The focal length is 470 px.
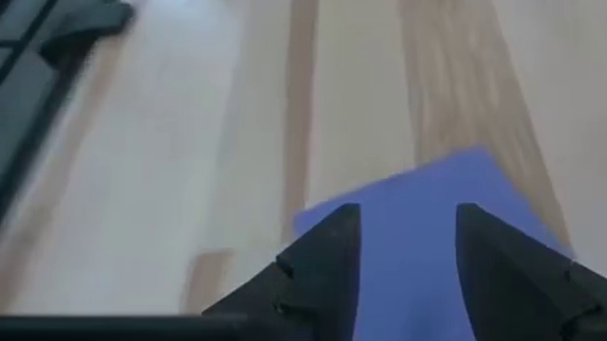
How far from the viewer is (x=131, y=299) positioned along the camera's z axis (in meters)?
0.184

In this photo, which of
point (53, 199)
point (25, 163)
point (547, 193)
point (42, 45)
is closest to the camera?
point (547, 193)

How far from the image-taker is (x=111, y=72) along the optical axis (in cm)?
28.0

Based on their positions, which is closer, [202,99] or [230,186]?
[230,186]

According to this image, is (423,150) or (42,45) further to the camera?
(42,45)

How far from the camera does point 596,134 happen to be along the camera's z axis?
0.159 meters

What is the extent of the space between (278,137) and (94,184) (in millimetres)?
89

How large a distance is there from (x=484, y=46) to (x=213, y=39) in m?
0.150

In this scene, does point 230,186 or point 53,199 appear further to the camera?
point 53,199

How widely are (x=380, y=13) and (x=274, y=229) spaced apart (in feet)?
0.423

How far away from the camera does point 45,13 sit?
0.355 meters

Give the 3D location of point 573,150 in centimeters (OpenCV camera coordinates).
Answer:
(9.8, -0.7, 15.9)

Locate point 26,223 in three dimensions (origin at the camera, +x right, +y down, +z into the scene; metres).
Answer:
(-0.123, 0.023, 0.227)

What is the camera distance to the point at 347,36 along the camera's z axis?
0.771 ft

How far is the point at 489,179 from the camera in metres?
0.162

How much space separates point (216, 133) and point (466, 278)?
0.503ft

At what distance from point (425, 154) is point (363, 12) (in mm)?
102

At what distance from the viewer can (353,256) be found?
8.7 cm

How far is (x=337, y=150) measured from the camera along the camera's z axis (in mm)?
194

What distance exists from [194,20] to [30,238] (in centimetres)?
14.7

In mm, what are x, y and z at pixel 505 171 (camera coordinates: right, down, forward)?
(74, 1, 163)

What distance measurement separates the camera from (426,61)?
208 mm

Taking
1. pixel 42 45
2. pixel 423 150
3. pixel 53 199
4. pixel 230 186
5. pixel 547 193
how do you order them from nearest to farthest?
1. pixel 547 193
2. pixel 423 150
3. pixel 230 186
4. pixel 53 199
5. pixel 42 45
